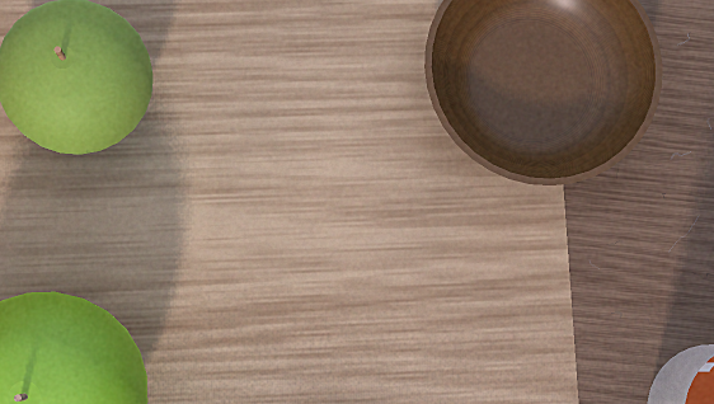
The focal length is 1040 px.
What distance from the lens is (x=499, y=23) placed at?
18.52 inches

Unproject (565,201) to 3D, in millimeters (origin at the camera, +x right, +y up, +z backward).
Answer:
(93, 0, -467)

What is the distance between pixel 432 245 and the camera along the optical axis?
0.458 metres

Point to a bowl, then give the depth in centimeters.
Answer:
[543, 67], 47.0 centimeters

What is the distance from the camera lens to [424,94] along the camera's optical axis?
1.533 feet

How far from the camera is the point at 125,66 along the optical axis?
406mm

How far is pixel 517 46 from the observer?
47.1 cm

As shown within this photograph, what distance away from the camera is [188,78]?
458 millimetres

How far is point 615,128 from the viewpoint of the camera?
1.501 ft

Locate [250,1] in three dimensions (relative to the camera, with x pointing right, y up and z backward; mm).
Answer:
(-47, 89, -466)

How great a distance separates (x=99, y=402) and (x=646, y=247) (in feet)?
0.811

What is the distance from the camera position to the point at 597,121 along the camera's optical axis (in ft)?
1.524
